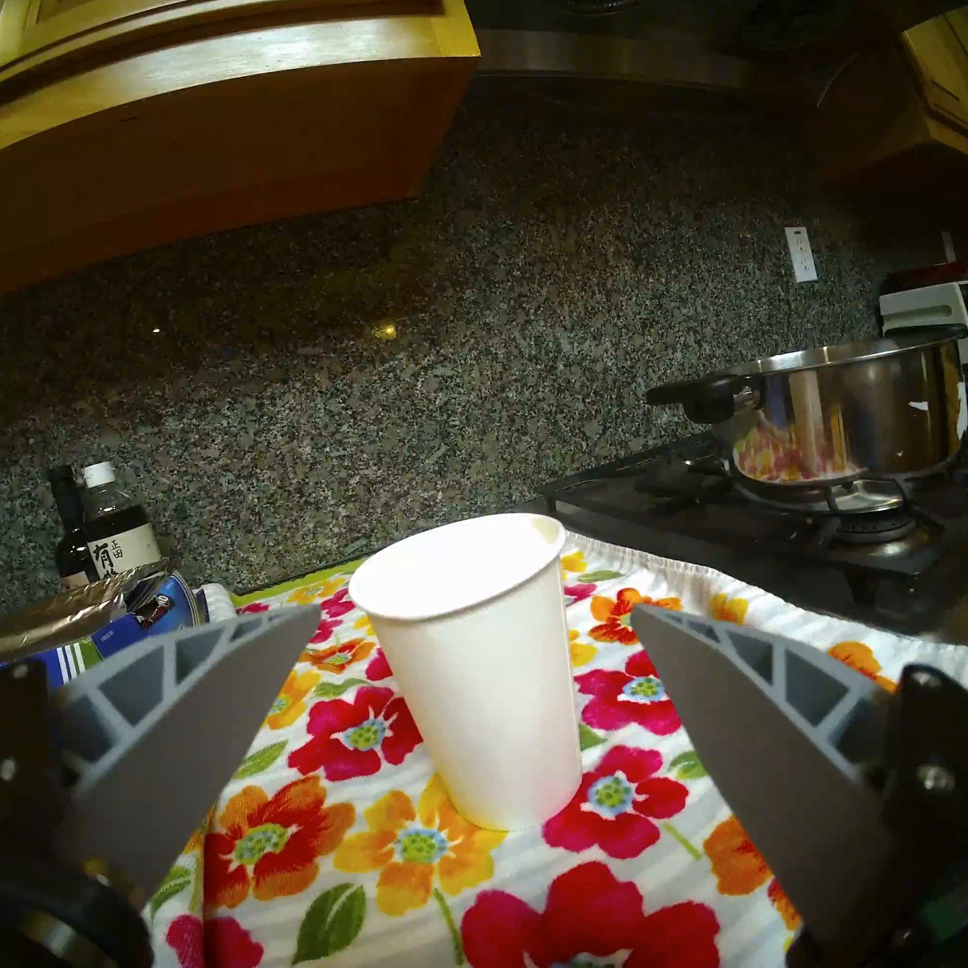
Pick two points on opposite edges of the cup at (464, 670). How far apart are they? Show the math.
True size ≈ 12.4 cm
Edges: (455, 523), (474, 823)
Size in the image = √((474 − 455)² + (823 − 523)²) = 301 px
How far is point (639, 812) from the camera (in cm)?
16.4
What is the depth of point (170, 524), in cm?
57.0
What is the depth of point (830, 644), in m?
0.189
